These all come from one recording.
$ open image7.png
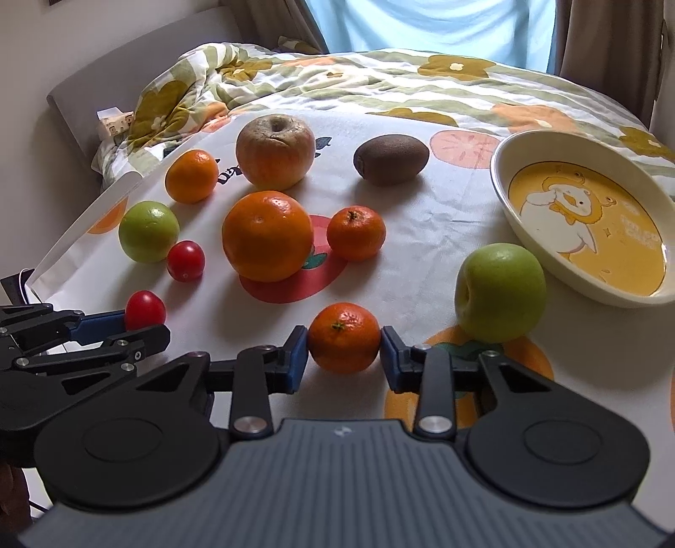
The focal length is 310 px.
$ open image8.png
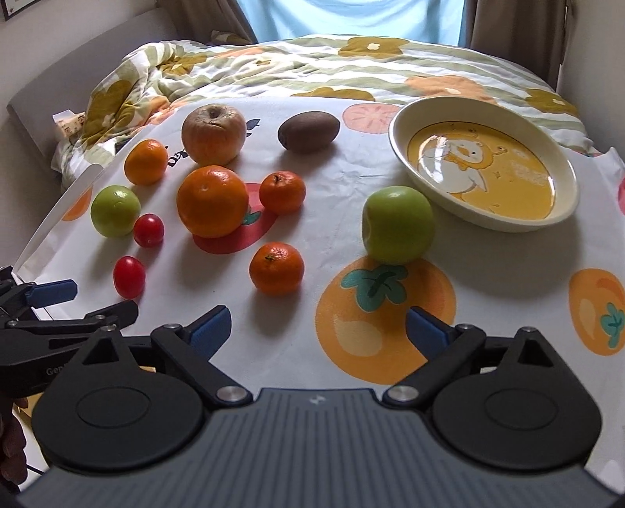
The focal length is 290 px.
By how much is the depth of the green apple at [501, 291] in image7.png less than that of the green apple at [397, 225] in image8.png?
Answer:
1.6 inches
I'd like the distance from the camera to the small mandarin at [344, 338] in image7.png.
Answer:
5.1 inches
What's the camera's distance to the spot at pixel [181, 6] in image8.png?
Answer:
48.0 inches
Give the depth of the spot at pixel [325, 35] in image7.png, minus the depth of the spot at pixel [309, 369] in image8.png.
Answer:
50.7 inches
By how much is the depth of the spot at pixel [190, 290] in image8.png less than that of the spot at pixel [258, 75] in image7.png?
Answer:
33.9 inches
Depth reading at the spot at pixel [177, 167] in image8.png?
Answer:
12.8 inches
